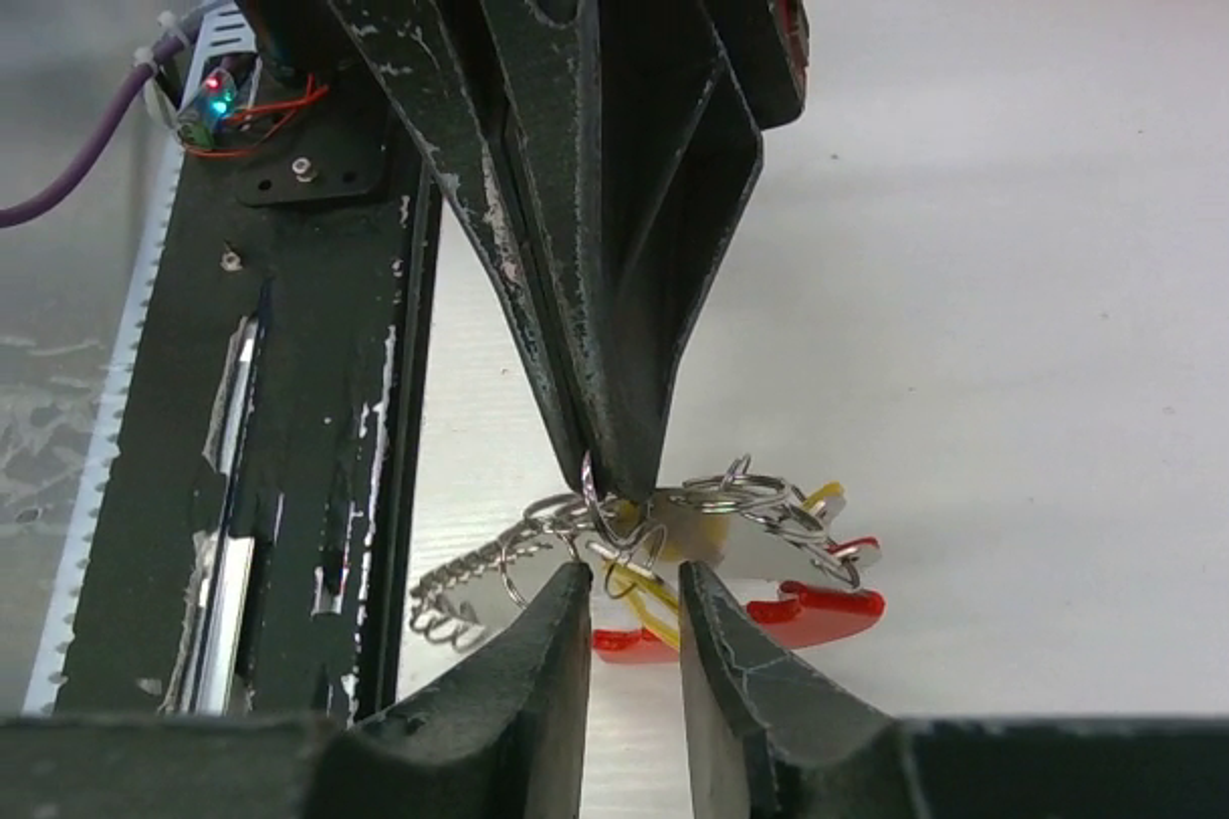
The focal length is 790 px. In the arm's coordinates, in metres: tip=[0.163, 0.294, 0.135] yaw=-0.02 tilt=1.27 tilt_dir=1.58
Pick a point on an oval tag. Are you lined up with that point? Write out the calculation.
Oval tag: pixel (699, 535)
Spot straight below the gripper: (643, 595)
Error right in the picture ≈ 0.012 m
Error up in the picture ≈ 0.012 m
Picture right, in the arm's axes = (cos(yaw), sin(yaw)) = (cos(-0.02), sin(-0.02)) = (1.000, -0.020)
Picture up, in the arm's axes = (-sin(yaw), cos(yaw)) = (0.020, 1.000)
Move = error right × picture right + error up × picture up = 0.012 × (1.000, -0.020) + 0.012 × (0.020, 1.000) = (0.012, 0.012) m
Goal = tip + move = (0.163, 0.294) + (0.012, 0.012) = (0.175, 0.306) m
Distance to move = √(0.012² + 0.012²) = 0.017 m
Lined up (within 0.02 m)? 0.017 < 0.02, so yes
